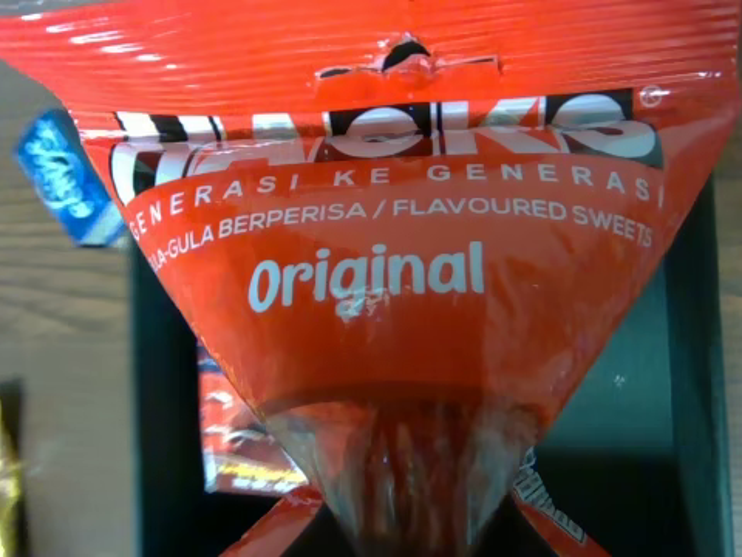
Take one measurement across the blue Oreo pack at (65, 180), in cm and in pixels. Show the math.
Real size ≈ 8.0 cm
Endpoints: (35, 121), (99, 245)
Size in the image = √((99 - 35)² + (245 - 121)²) = 140 px
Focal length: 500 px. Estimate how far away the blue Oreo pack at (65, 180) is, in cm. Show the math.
Depth = focal length · real size / size in the image = 500 · 8.0 / 140 = 28.6 cm
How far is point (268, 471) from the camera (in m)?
0.19
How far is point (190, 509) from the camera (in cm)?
20.3
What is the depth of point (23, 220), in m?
0.32
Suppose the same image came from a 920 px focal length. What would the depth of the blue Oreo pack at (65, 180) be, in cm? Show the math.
Depth = focal length · real size / size in the image = 920 · 8.0 / 140 = 52.6 cm
